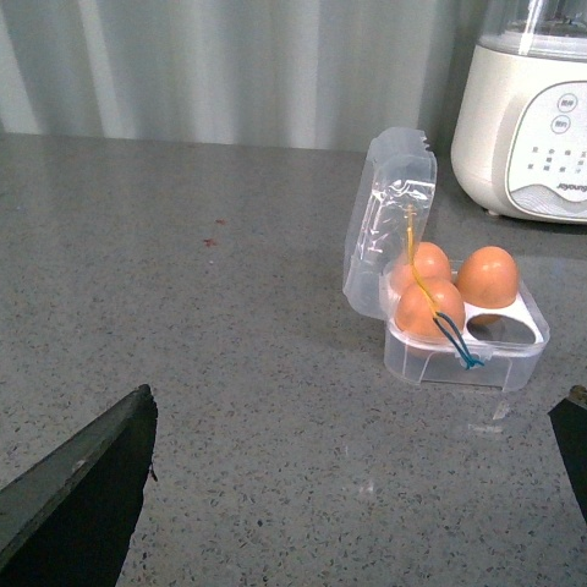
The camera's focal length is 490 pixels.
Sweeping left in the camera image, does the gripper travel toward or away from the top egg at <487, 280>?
away from
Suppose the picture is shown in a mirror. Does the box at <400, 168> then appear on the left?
yes
